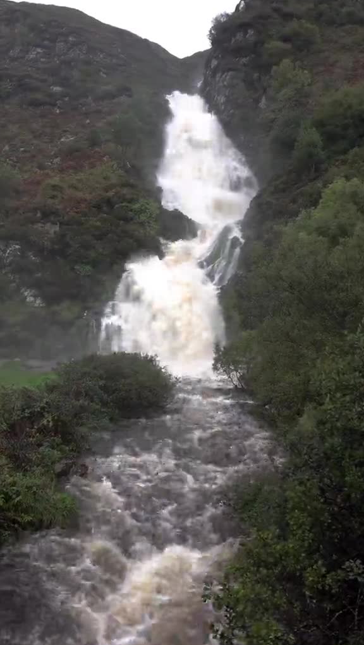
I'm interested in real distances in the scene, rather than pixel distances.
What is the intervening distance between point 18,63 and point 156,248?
47.2 metres

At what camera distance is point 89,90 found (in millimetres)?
64637

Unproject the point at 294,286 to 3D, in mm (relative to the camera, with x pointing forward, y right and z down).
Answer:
(11947, 2594, -825)

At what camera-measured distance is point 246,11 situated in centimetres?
6443

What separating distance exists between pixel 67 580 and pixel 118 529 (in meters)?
1.93

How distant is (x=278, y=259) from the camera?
14.6m

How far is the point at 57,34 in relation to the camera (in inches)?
2899

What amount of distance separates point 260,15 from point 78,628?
68828 mm

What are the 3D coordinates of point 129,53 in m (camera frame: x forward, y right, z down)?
(78.64, -7.99, -40.82)

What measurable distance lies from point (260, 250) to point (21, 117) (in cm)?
4675

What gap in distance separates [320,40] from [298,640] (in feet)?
211

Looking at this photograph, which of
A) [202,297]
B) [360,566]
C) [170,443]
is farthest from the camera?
[202,297]

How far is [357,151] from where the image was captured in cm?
3115

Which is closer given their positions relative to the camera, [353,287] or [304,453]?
[304,453]

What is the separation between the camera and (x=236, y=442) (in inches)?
632

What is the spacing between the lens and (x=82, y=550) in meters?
10.5

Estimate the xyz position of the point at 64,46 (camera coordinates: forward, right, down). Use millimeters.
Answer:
(71740, -16193, -38187)

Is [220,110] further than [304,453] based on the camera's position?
Yes

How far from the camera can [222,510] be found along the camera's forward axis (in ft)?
39.1

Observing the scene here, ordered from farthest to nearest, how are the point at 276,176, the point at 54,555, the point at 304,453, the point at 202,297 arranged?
the point at 276,176 → the point at 202,297 → the point at 54,555 → the point at 304,453

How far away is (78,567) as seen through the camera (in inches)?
392

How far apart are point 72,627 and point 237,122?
53.9m

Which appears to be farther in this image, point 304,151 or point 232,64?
point 232,64
